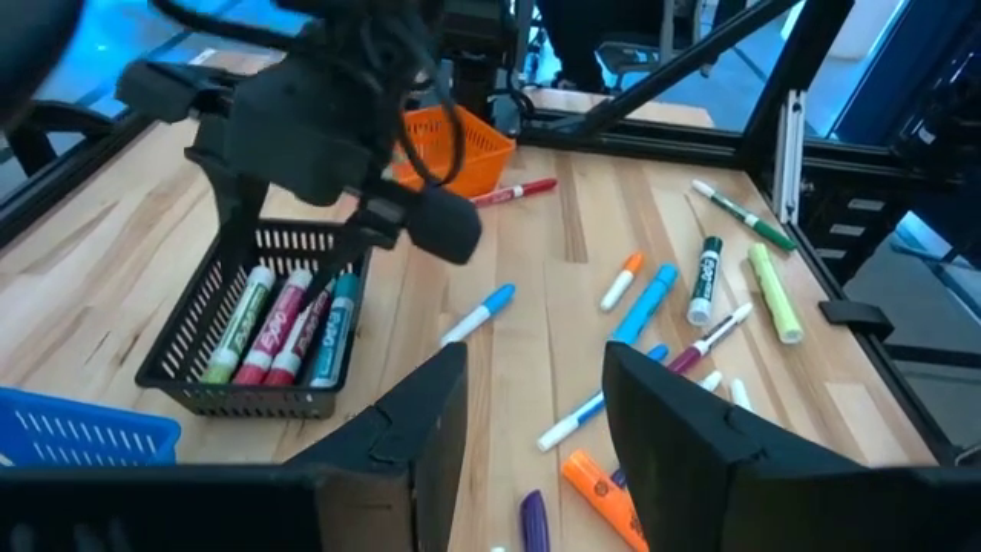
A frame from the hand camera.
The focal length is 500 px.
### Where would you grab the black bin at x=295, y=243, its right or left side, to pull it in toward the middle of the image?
Right.

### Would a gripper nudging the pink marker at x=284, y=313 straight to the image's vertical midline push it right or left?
Right.

